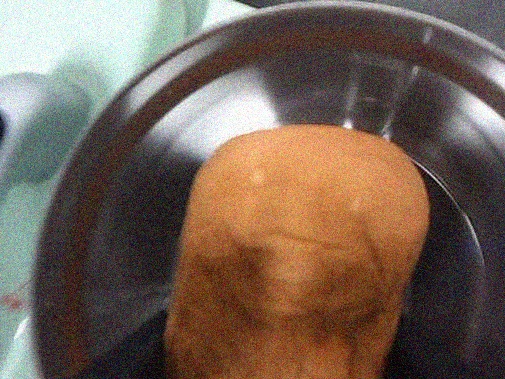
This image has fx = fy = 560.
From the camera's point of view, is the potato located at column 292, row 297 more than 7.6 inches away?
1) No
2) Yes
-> 1
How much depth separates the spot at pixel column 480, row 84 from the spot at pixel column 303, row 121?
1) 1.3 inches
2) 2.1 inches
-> 1
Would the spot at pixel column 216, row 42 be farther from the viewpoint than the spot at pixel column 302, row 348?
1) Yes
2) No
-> 1
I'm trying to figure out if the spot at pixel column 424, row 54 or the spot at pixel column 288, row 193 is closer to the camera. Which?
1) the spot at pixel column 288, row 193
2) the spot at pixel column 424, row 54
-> 1
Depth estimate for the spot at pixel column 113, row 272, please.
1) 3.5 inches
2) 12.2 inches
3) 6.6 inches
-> 3
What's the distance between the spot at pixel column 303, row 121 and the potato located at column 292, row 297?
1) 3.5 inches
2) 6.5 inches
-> 1
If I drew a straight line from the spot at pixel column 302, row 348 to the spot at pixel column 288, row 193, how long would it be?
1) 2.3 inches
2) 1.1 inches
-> 2
